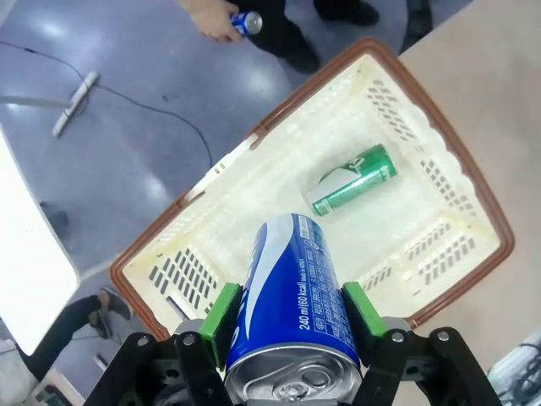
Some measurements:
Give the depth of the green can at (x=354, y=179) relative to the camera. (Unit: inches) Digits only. 15.9
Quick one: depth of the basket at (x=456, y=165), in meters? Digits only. 0.244
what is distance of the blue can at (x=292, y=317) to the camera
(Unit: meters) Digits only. 0.101
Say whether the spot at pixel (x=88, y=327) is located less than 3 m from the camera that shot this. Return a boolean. true
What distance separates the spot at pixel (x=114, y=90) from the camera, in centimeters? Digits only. 144.2
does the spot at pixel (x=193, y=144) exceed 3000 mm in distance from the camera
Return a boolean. false
